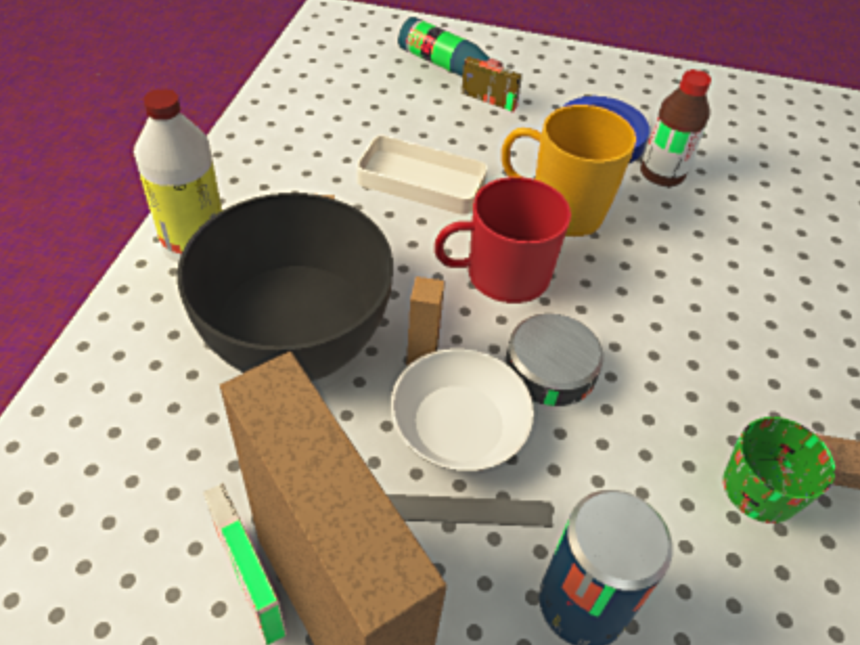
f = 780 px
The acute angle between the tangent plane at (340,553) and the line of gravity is 90°.
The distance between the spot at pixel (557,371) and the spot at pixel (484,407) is 7 cm.
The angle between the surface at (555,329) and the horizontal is 0°.
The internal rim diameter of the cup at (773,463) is 7 cm.
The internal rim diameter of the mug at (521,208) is 9 cm.
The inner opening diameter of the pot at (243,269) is 18 cm.
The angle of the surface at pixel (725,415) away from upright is 90°.
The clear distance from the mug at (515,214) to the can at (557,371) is 4 cm.
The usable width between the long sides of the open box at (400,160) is 6 cm.
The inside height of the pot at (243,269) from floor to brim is 8 cm.
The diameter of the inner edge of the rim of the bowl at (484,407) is 11 cm.
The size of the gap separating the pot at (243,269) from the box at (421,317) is 2 cm.
